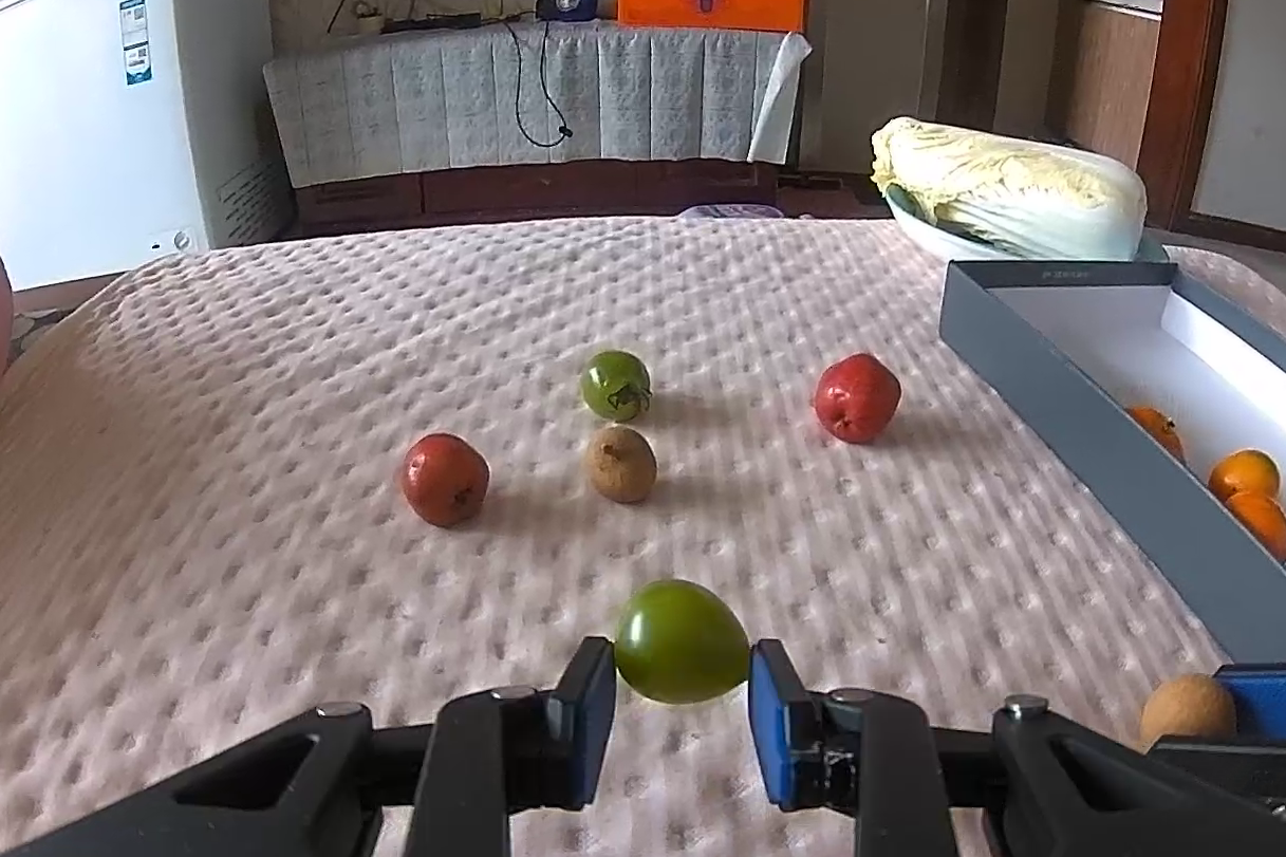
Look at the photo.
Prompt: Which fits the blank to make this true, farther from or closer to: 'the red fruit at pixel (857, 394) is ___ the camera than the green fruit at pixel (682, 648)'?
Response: Farther from.

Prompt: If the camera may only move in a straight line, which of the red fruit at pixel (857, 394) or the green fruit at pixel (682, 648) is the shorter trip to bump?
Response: The green fruit.

